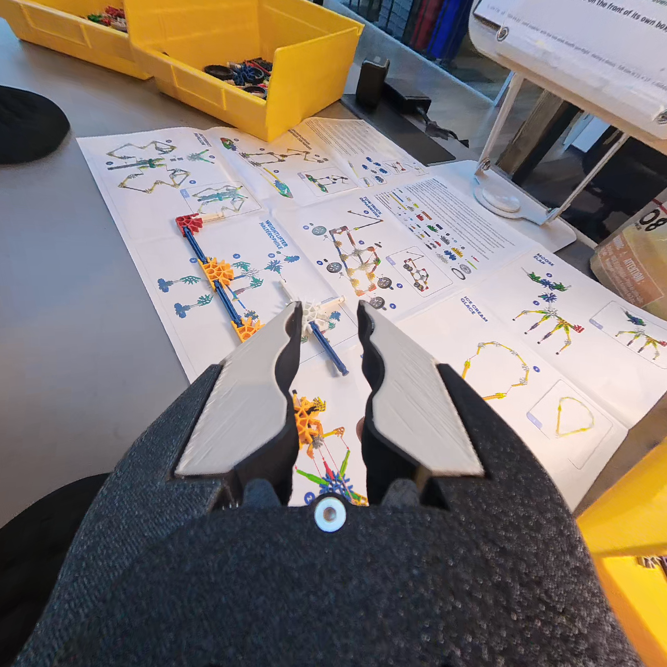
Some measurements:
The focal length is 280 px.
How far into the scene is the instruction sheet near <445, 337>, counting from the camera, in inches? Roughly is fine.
11 inches.
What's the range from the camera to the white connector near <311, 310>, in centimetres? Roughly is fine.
25 centimetres.
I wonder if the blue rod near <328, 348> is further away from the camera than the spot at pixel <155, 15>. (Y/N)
N.
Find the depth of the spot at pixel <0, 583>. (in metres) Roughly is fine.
0.12 metres.
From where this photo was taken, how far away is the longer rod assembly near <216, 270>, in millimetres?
250 millimetres.
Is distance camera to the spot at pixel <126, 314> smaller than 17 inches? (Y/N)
Y.
